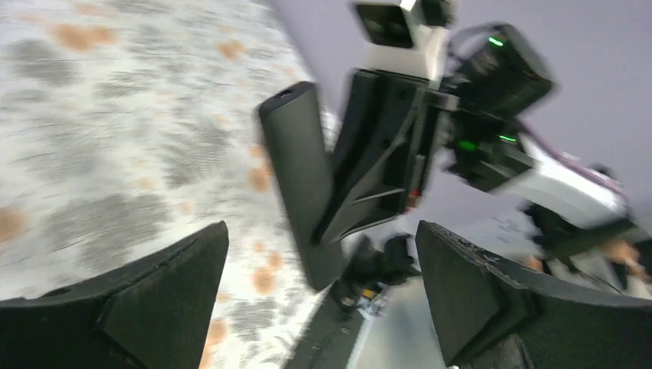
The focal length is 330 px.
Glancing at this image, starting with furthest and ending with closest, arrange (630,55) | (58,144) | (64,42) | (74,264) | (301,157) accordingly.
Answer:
(630,55)
(64,42)
(58,144)
(74,264)
(301,157)

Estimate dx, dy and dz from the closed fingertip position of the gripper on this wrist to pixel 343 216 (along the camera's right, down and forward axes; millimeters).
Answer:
(12, -1, 63)

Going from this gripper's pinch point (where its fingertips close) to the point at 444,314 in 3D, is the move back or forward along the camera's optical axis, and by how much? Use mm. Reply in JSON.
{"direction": "back", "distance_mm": 35}

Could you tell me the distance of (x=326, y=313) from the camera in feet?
1.921

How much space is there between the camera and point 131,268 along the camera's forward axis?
0.091 meters

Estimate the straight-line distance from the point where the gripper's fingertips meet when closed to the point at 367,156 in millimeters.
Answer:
80

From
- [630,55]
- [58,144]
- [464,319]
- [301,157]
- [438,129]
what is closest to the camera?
[464,319]

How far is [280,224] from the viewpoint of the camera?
0.579 meters

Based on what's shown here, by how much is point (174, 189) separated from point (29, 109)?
6.76 inches

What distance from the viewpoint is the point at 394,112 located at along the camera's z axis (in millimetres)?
210

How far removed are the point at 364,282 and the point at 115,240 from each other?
1.471ft

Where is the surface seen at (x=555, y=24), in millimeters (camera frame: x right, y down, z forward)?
(436, -312, 626)

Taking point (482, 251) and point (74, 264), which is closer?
point (482, 251)

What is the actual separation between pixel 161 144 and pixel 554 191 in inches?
19.79

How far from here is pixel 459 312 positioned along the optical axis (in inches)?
3.99

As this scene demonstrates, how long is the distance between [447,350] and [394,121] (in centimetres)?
13.8

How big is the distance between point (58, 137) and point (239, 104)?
29.8cm

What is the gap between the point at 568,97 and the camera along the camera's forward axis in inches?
26.39

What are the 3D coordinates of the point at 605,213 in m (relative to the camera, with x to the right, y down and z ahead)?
(0.342, 0.031, 0.402)

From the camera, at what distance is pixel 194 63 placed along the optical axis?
0.557 meters

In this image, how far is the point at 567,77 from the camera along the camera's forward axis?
65.6cm

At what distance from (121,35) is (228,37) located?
0.223 metres

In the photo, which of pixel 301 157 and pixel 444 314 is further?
pixel 301 157

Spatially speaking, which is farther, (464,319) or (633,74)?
(633,74)

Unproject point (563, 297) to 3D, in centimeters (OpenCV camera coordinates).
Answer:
(4.6, 2.1, 6.4)

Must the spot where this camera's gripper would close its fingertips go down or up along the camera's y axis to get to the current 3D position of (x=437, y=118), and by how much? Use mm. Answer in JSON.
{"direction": "up", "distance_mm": 66}

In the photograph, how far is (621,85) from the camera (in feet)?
2.064
